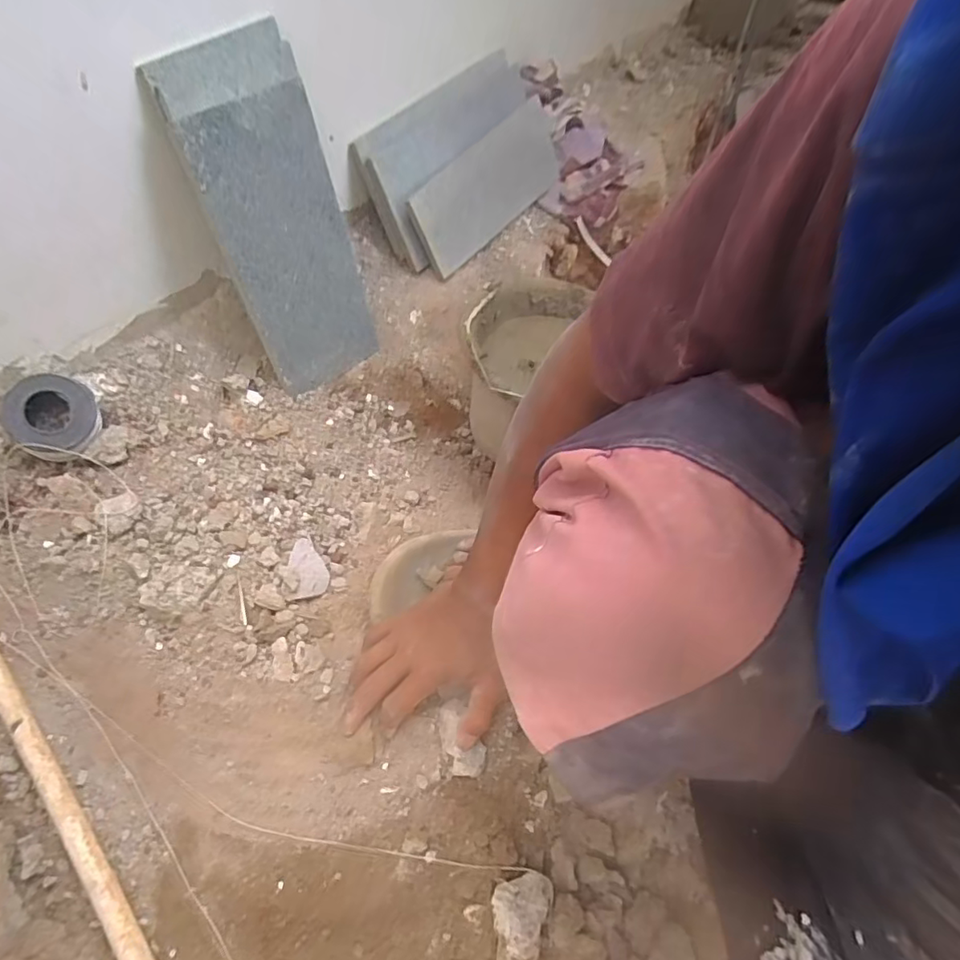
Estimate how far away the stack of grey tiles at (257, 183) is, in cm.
63.1
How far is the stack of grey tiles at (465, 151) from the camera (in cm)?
79.7
